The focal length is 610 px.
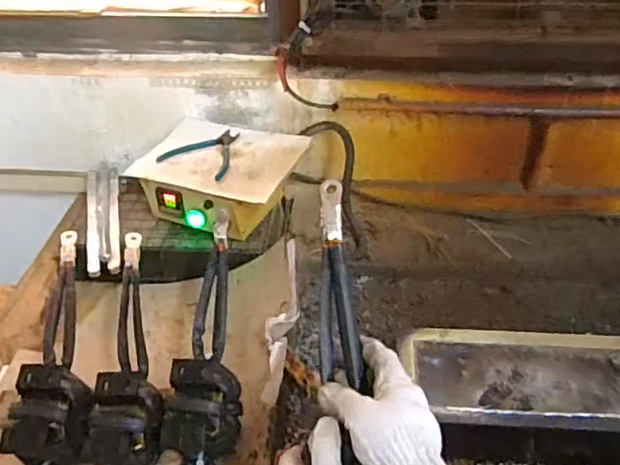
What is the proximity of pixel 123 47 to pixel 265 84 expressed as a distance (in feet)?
0.906

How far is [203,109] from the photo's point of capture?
1.094 m

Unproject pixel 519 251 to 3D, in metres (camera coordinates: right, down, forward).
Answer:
(0.355, 0.033, 1.033)

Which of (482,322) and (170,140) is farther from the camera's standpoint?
(170,140)

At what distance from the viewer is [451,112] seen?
3.484ft

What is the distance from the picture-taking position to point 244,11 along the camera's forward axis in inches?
41.60

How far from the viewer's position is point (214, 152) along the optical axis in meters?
1.013

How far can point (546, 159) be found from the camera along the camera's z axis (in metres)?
1.091

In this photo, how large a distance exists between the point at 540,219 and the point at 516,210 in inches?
1.88

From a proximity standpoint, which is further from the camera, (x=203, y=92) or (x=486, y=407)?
(x=203, y=92)

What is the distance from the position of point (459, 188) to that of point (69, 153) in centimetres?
74.1

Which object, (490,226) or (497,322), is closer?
(497,322)

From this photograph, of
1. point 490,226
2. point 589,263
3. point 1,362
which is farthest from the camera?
point 490,226

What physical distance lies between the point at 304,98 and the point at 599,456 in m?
0.701

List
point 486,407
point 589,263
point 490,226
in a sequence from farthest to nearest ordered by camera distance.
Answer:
1. point 490,226
2. point 589,263
3. point 486,407

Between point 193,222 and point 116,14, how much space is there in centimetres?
42.1

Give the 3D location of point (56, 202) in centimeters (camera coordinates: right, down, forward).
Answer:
(-57.8, -6.7, 140.2)

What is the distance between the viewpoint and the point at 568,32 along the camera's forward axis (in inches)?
38.26

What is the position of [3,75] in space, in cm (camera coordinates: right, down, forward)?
(-54.7, -28.0, 109.6)

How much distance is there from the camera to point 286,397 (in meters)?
0.776

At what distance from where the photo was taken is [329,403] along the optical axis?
51.0 cm

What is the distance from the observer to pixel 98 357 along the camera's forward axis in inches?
34.14

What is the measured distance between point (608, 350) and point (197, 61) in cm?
81.6
